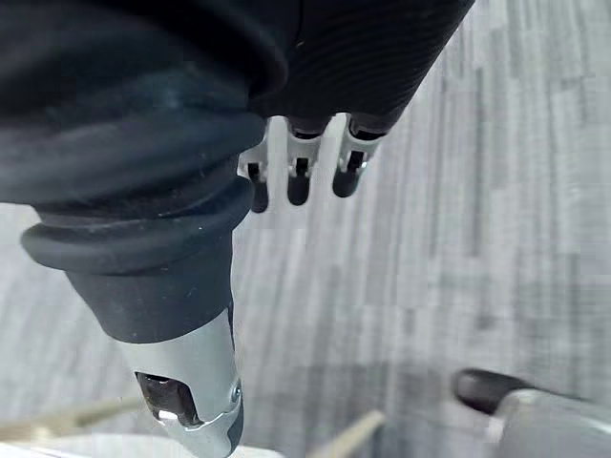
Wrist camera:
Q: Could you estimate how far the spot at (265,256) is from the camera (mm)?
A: 826 millimeters.
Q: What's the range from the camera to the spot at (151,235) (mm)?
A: 52 millimeters.
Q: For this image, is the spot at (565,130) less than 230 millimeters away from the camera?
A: No.
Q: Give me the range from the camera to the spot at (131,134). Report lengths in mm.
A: 40 millimeters.
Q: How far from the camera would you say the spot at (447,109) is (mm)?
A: 694 millimeters.
